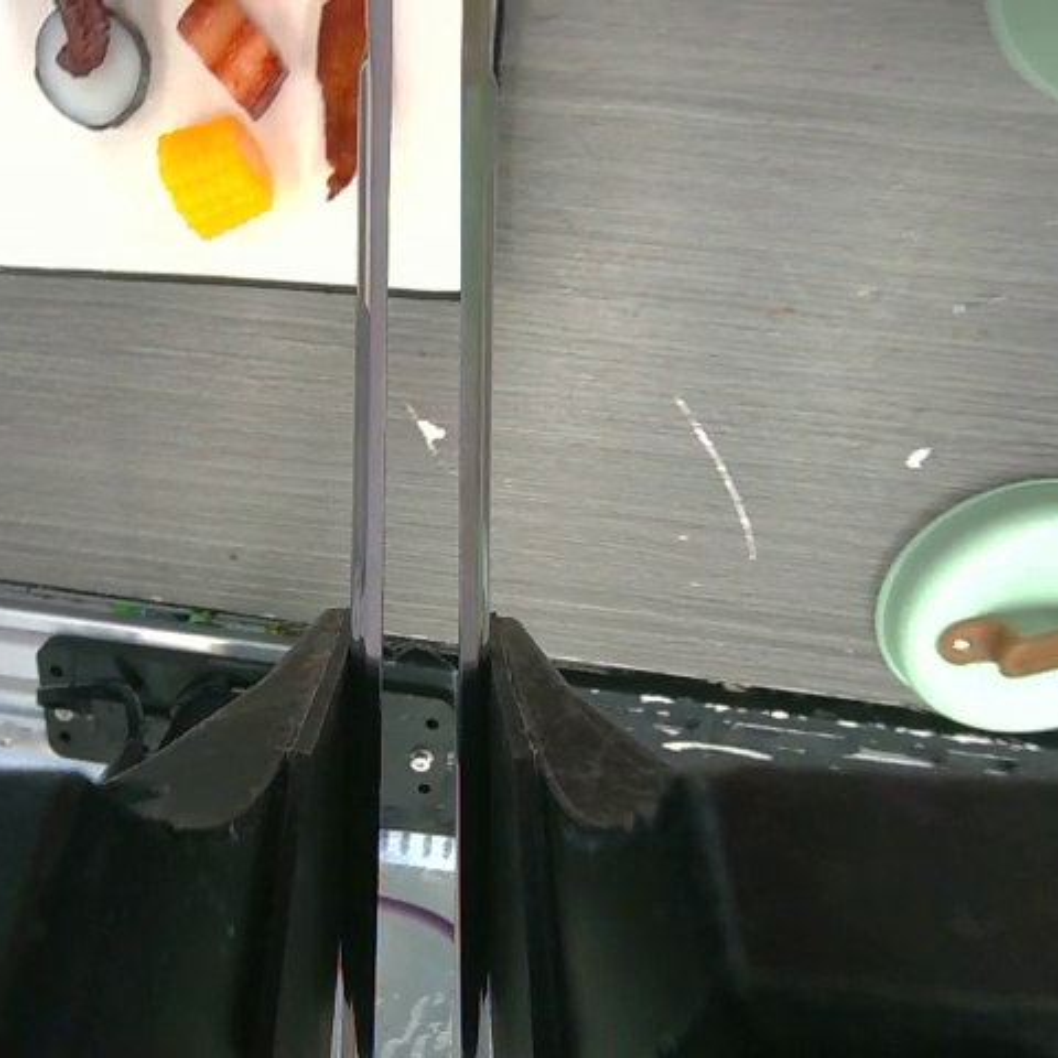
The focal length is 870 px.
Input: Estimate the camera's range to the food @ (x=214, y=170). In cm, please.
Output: Roughly 27.1 cm.
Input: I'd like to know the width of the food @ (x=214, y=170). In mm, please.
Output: roughly 33 mm
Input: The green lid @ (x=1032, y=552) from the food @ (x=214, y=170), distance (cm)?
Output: About 32.1 cm apart.
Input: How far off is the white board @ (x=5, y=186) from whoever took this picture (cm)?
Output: That's 30.1 cm.
